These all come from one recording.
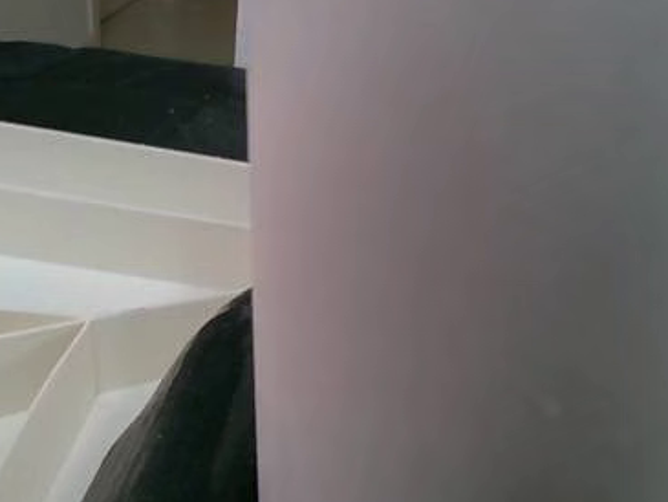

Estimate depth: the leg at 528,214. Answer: 5.2 cm.
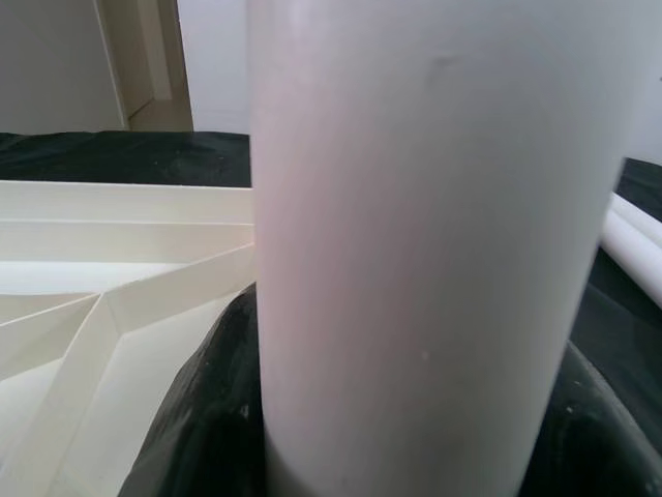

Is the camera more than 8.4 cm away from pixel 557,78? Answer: No.
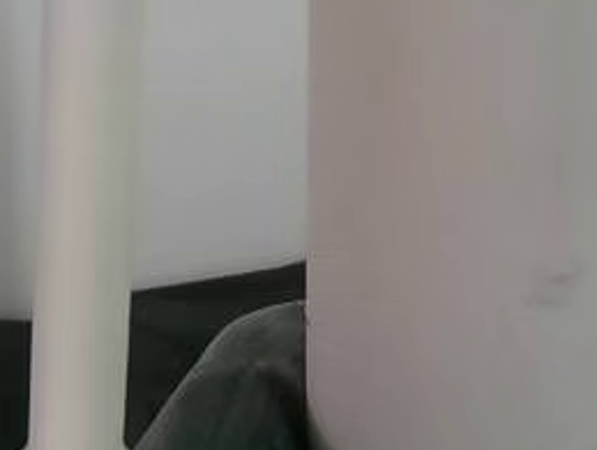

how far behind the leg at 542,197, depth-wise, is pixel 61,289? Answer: 26.4 cm.
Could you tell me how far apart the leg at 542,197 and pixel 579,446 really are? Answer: 1.8 cm.
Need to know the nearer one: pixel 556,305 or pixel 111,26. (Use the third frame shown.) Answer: Pixel 556,305.
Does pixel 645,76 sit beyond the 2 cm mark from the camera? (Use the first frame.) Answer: Yes.
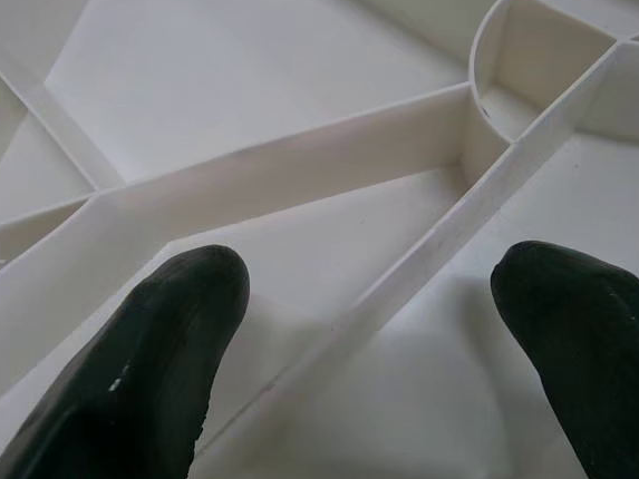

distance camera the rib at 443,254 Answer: 11.5 cm.
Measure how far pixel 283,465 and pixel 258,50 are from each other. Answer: 13.5 cm.
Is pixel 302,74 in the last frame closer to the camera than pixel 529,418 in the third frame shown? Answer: No.
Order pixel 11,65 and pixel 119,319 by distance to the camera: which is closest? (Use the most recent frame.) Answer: Pixel 119,319.
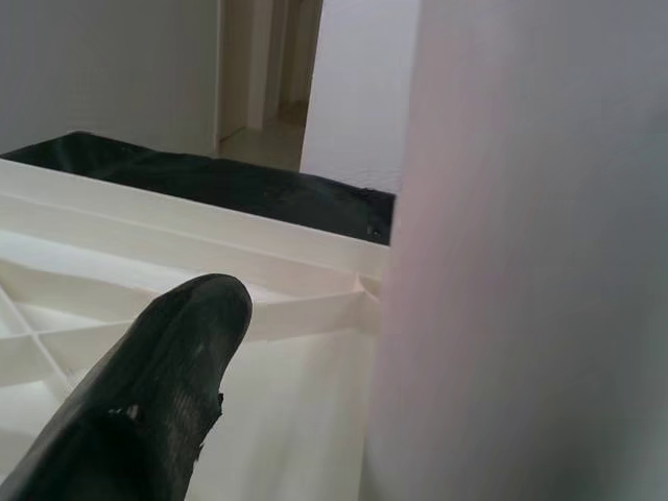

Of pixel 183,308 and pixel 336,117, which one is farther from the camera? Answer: Pixel 336,117.
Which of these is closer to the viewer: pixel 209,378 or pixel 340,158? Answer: Pixel 209,378.
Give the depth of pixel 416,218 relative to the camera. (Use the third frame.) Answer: 6.1 cm.
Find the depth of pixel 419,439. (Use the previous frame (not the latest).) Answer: 10.3 cm.
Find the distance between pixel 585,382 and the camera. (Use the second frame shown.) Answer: 6.3 cm.
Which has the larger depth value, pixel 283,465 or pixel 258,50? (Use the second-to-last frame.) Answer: Pixel 258,50.
